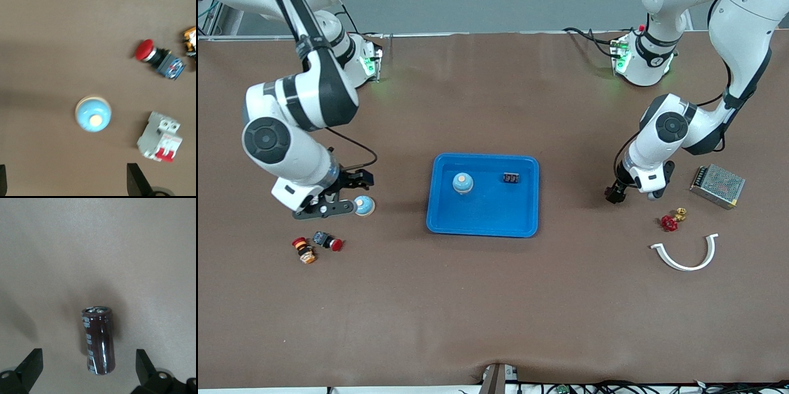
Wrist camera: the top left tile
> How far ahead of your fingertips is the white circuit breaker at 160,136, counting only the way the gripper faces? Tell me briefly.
Estimated 16.8 centimeters.
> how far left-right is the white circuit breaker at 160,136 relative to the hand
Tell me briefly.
Maybe 14.6 centimeters right.
